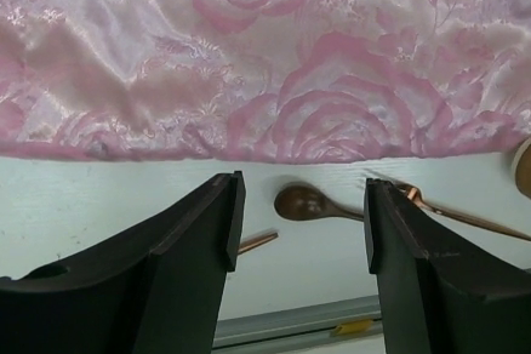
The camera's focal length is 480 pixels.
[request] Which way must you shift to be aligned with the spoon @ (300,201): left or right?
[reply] Left, no doubt.
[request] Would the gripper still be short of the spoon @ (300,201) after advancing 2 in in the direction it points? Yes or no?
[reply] Yes.
